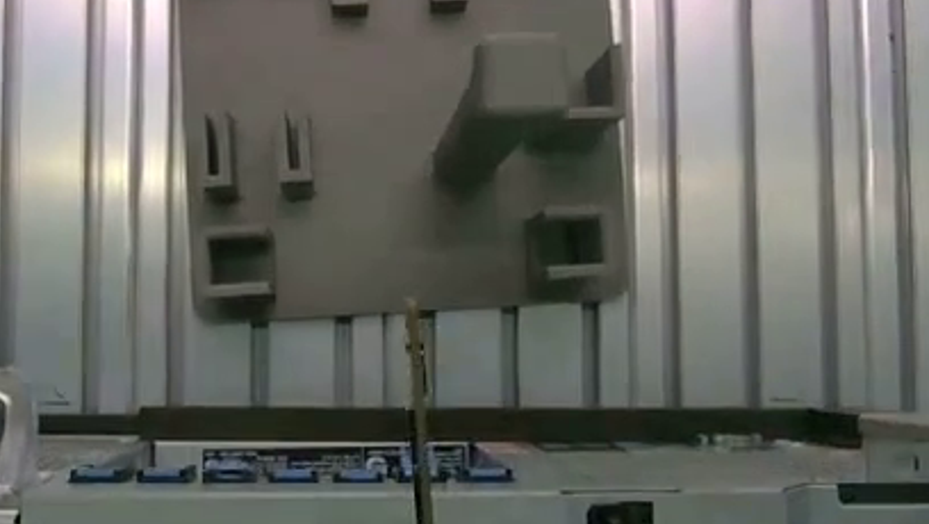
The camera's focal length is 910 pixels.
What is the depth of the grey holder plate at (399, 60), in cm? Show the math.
Real size ≈ 20.1 cm
Opposite edges: (184, 95), (620, 69)
Size in the image = √((620 − 184)² + (95 − 69)²) = 437 px
Depth = focal length × real size ÷ size in the image = 910 × 20.1 ÷ 437 = 41.9 cm
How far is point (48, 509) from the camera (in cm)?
25.5
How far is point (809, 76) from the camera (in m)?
0.446
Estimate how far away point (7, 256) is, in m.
0.427
